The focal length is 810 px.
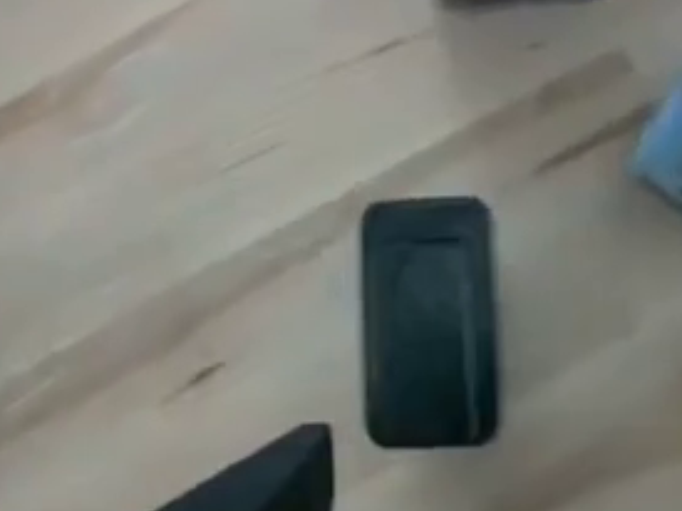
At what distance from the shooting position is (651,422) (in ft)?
0.800

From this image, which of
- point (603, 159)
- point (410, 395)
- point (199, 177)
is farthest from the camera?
point (199, 177)

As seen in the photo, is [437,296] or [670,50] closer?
[437,296]

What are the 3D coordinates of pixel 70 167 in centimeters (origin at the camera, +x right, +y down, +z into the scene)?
(-9.1, -2.9, 29.2)

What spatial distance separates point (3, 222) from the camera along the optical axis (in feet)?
0.961

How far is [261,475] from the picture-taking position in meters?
0.086

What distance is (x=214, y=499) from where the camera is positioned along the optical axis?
8.0cm

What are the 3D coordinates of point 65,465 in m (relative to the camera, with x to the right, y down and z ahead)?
(-0.091, 0.070, 0.276)

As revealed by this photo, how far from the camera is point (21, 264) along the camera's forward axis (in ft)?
0.949

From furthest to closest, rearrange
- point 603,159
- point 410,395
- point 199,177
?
point 199,177, point 603,159, point 410,395

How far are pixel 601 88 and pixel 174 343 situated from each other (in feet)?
0.544

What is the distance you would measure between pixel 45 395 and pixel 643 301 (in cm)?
20.1

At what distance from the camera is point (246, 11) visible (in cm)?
29.0

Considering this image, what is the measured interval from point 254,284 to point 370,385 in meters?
0.100

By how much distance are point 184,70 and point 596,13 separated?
0.464ft

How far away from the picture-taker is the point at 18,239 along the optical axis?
11.45 inches

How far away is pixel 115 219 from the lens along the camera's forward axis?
0.286m

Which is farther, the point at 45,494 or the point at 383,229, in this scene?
the point at 45,494

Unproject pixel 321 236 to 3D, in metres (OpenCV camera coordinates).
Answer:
(-0.006, -0.006, 0.272)

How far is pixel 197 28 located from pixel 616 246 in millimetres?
162

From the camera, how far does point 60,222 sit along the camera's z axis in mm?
289

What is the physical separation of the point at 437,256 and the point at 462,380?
0.029 meters
